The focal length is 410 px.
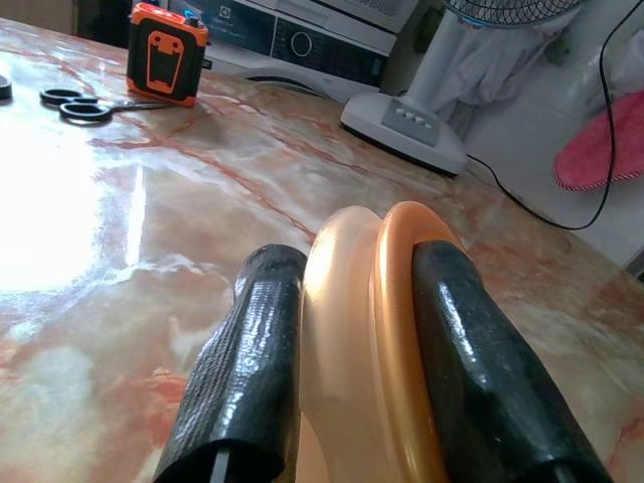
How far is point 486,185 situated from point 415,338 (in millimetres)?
732

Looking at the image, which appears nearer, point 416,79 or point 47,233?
point 47,233

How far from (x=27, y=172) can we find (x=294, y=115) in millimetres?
424

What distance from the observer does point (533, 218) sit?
683 millimetres

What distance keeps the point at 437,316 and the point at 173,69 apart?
497mm

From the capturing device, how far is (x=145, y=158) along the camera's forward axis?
1.215ft

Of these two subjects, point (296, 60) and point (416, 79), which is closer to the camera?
point (416, 79)

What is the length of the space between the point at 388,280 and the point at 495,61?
0.927 meters

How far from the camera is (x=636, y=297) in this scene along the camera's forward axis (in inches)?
21.92

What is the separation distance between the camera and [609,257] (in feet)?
2.405

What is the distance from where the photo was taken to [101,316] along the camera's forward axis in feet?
0.711

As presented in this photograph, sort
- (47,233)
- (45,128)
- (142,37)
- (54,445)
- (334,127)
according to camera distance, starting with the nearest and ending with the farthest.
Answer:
(54,445), (47,233), (45,128), (142,37), (334,127)

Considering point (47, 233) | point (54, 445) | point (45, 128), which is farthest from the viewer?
point (45, 128)

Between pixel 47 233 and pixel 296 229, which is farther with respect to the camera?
pixel 296 229

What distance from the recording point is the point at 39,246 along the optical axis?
241 millimetres

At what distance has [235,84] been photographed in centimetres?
67.3

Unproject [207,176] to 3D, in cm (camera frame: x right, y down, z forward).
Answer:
(-11.0, -6.1, 38.4)

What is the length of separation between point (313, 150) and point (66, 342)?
406 mm

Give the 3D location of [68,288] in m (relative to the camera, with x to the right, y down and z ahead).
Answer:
(-0.141, 0.026, 0.224)

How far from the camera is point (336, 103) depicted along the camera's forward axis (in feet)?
2.670

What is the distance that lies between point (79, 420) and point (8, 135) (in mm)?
268

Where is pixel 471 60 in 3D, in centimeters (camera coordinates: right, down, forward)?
(31.8, -38.8, 86.5)

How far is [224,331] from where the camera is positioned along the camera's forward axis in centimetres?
6.8
